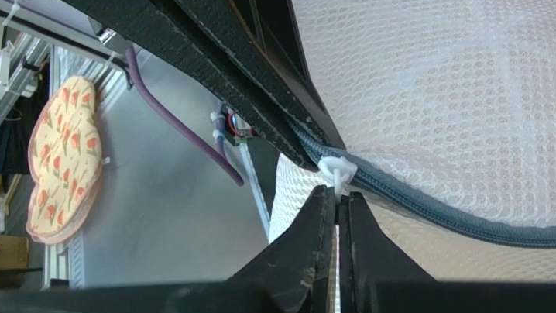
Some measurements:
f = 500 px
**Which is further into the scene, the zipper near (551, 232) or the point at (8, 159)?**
point at (8, 159)

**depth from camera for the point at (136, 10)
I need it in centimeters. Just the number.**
12.8

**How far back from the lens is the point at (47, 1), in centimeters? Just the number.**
73.0

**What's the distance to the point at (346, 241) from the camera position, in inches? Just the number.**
4.0

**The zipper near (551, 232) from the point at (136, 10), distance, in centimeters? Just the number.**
13.2

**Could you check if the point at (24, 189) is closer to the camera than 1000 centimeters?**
Yes.

